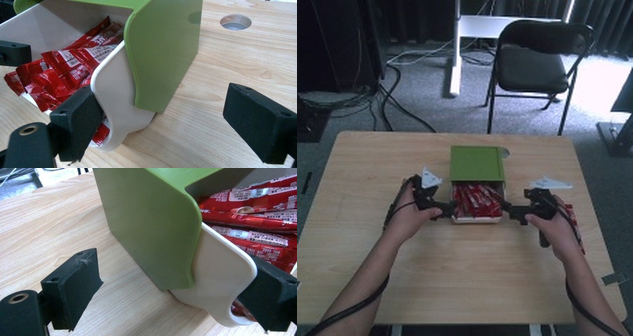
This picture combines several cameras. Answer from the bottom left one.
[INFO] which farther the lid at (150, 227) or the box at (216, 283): The lid
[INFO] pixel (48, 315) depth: 64 mm
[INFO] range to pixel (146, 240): 135 mm
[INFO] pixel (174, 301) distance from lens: 170 mm
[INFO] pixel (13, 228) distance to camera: 232 mm
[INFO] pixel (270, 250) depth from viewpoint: 91 mm
